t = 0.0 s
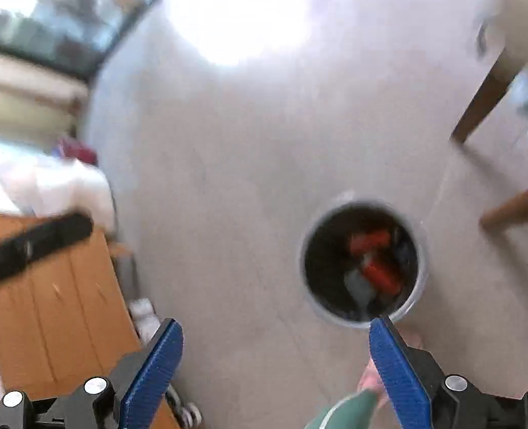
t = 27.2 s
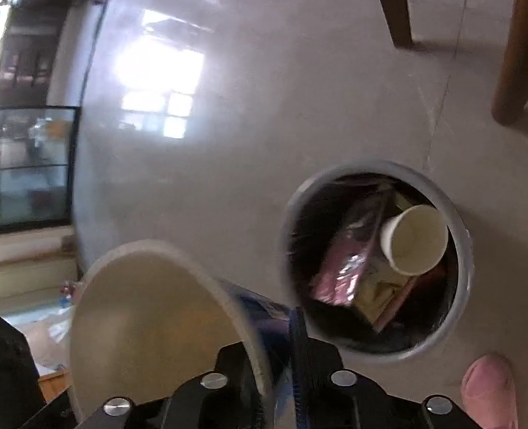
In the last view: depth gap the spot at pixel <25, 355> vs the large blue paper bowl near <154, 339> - 3 centimetres.
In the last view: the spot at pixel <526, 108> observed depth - 35 centimetres.
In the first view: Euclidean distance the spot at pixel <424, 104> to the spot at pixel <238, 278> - 63 centimetres.
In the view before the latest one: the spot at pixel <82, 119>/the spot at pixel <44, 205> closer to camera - The spot at pixel <44, 205>.
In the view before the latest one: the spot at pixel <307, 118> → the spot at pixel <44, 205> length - 106 centimetres.
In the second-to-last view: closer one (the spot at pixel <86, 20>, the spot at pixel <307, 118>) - The spot at pixel <307, 118>.
